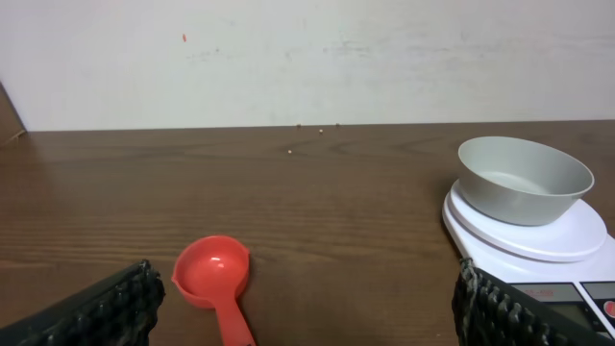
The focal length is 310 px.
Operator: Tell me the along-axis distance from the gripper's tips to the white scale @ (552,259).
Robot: Only counting the approach direction, the white scale @ (552,259) is forward of the fingertip plane by 14.2 centimeters.
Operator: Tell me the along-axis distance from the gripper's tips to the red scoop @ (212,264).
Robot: Only counting the approach direction, the red scoop @ (212,264) is forward of the fingertip plane by 15.6 centimeters.
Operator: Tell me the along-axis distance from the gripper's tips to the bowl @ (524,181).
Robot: Only counting the approach direction, the bowl @ (524,181) is forward of the fingertip plane by 24.6 centimeters.
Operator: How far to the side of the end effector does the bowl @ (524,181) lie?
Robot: The left/right gap between the gripper fingers and the bowl @ (524,181) measures 24.6 centimeters right.
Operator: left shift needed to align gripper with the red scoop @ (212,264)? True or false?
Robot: True.
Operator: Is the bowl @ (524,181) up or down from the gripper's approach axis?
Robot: In the gripper's frame, the vertical direction toward the bowl @ (524,181) is down.
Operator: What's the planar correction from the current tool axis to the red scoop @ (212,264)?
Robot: The in-plane displacement from the gripper axis to the red scoop @ (212,264) amounts to 9.2 centimeters left and 13.5 centimeters down.
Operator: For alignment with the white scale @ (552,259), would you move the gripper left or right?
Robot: With respect to the fingers, the white scale @ (552,259) is located on the right.
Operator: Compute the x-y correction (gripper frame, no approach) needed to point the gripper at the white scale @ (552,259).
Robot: In the end effector's frame, pointing the fingers straight at the white scale @ (552,259) calls for a shift of 21.4 centimeters right and 11.6 centimeters down.
